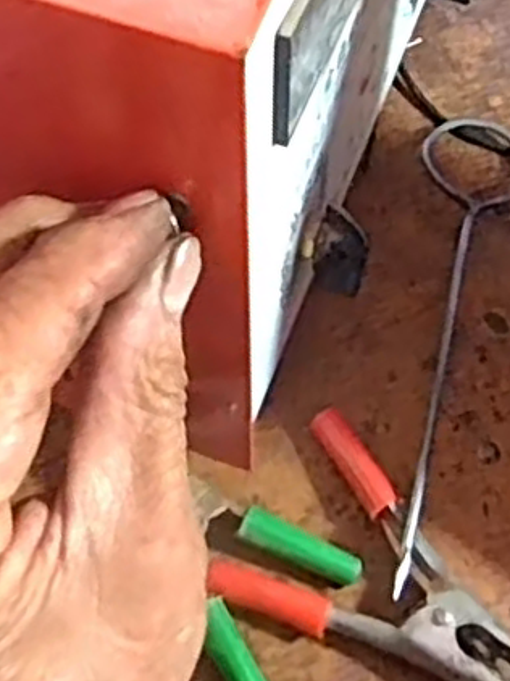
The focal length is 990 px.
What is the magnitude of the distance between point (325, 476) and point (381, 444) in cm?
2.3

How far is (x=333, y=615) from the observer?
0.318 m

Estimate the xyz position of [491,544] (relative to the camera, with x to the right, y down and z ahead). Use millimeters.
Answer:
(80, 68, 338)

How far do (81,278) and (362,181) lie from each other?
0.240m

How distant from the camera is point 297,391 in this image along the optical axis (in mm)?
361

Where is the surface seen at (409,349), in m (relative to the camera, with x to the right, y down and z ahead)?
(0.058, 0.003, 0.369)

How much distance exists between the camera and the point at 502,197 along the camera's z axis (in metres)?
0.393

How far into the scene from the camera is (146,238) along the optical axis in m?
0.186

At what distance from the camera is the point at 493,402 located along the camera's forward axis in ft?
1.179

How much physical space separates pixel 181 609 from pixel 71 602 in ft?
0.076

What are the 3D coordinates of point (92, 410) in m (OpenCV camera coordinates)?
(-0.030, 0.013, 0.193)

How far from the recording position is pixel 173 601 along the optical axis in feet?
0.646

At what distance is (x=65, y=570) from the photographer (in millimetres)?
187

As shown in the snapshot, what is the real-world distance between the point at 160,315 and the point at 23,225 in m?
0.031

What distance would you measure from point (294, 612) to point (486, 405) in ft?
0.328

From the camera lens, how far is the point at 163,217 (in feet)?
0.627

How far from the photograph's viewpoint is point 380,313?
0.375m

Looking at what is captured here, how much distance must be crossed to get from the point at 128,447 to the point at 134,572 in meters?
0.022
